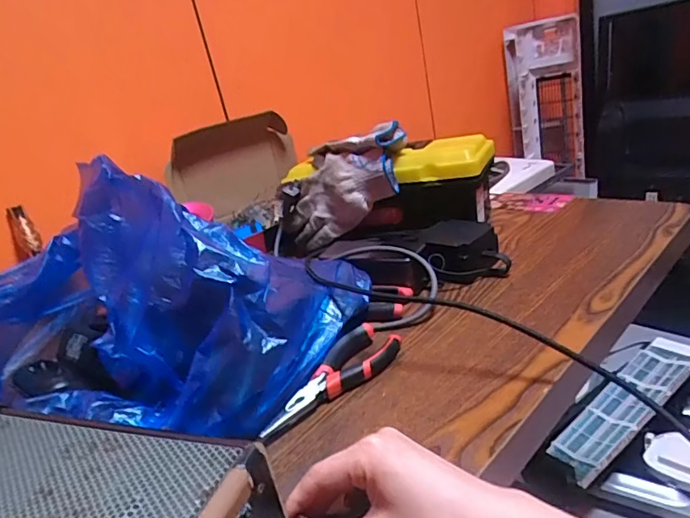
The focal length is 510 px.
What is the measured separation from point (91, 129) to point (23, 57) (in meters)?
0.150

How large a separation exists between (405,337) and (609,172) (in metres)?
1.106

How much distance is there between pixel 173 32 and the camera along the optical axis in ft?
2.496

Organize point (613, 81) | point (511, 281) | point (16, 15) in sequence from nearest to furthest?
point (511, 281) < point (16, 15) < point (613, 81)

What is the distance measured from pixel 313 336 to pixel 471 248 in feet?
0.699

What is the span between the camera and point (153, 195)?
1.464 ft

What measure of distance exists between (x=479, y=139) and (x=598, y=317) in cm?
30.3

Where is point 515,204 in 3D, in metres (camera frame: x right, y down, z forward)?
(0.256, -0.082, 0.759)

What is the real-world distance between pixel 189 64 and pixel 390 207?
41.6 centimetres

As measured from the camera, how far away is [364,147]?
26.00 inches

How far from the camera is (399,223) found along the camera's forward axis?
71.8 centimetres

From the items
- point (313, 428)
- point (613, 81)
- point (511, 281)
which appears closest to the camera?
point (313, 428)

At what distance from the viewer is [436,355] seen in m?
0.471

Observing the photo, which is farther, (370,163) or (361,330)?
(370,163)

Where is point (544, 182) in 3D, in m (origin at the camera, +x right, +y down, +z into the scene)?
(0.436, -0.168, 1.106)

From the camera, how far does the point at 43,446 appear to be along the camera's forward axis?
30.3cm

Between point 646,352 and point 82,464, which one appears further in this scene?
point 646,352

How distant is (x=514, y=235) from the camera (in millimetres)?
669

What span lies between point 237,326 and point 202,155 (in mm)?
482

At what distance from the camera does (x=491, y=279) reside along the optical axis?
57.4 cm

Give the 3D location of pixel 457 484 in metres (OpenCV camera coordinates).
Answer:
(0.063, 0.125, 0.280)

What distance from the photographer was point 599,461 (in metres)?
1.016
